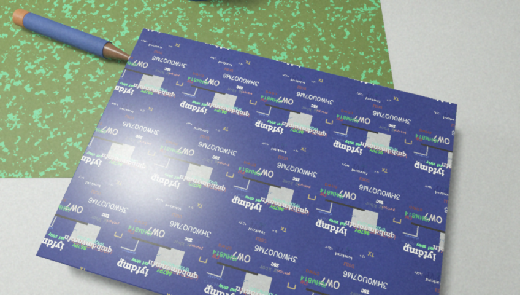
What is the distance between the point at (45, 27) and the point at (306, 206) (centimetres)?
27.6
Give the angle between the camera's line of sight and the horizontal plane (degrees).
70
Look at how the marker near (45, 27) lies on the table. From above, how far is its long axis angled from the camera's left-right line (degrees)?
22
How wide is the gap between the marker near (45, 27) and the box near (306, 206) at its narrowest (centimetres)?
0.7
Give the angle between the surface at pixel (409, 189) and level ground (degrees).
0
